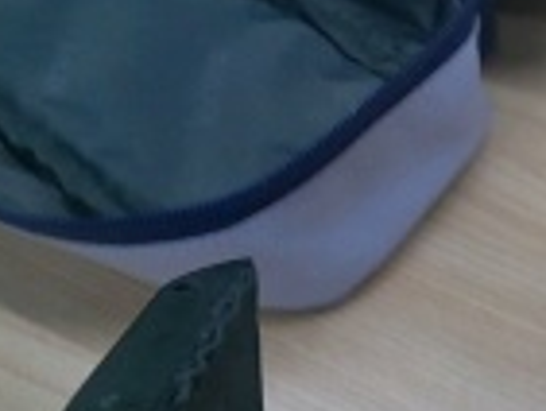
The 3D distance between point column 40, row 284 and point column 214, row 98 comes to 7 cm.
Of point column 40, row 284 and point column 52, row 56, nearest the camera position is point column 40, row 284.
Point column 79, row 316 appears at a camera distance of 23 cm.
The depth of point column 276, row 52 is 27 cm.
